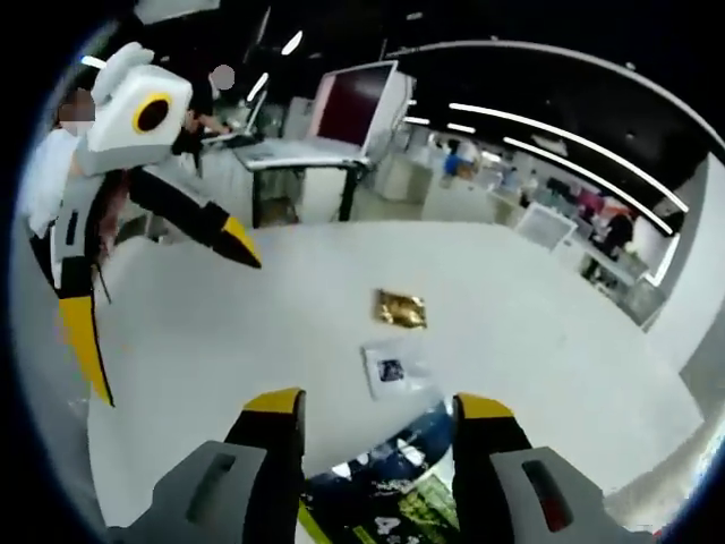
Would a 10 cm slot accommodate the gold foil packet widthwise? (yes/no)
yes
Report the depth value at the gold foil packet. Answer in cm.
28.5 cm
